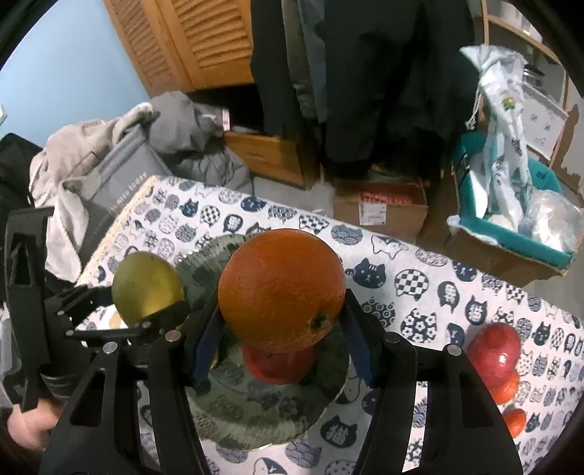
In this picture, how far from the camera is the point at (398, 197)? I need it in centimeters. 58.6 centimeters.
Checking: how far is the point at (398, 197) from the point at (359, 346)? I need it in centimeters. 61.5 centimeters.
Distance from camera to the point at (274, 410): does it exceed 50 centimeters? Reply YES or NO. NO.
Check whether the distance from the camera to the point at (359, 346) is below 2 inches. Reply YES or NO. NO.
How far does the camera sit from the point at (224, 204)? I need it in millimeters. 350 millimeters.
